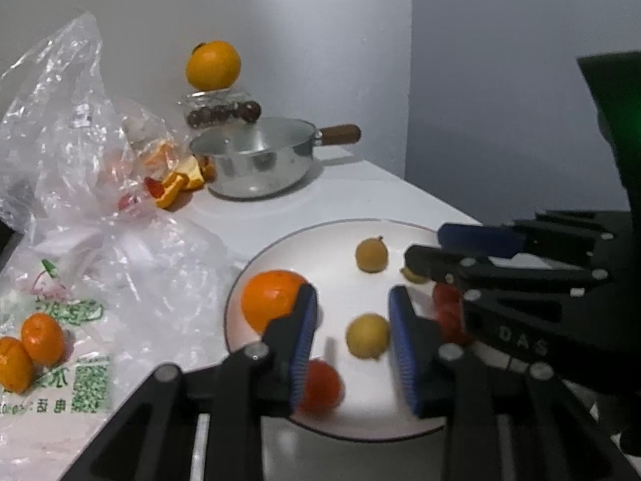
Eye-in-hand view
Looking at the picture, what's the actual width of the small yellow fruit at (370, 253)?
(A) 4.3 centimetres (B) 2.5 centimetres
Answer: B
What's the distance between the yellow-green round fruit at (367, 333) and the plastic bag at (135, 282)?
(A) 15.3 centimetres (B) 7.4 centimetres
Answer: A
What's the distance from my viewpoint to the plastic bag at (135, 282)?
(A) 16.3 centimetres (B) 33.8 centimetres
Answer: A
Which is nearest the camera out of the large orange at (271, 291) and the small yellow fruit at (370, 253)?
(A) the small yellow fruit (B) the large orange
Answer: B
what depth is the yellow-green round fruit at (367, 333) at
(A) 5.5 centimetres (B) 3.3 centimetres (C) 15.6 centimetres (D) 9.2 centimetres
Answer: C
